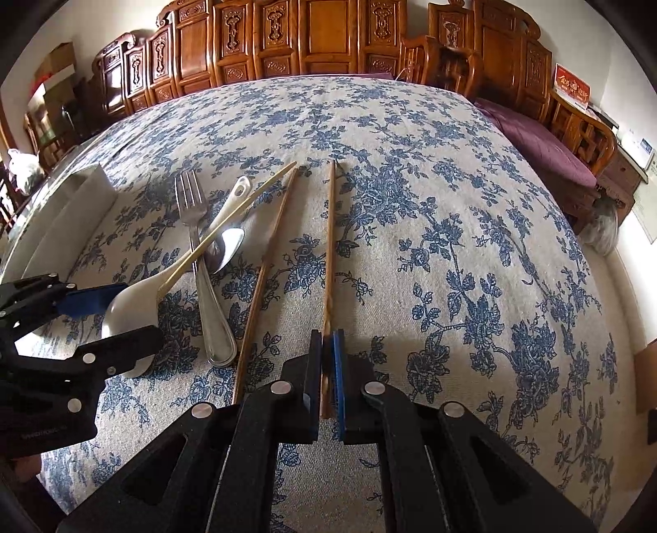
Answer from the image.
the white spoon at pixel (136, 295) → the brown chopstick at pixel (329, 246) length:
0.127 metres
closer: the brown chopstick at pixel (329, 246) or the spot at (442, 141):
the brown chopstick at pixel (329, 246)
the white spoon at pixel (136, 295) vs the spot at (336, 221) nearer:
the white spoon at pixel (136, 295)
more distant of the spot at (234, 369) / the spot at (387, 279):
the spot at (387, 279)
which farther the spot at (146, 379) or the spot at (504, 206):
the spot at (504, 206)
the spot at (504, 206) → the spot at (336, 221) length:
0.166 metres
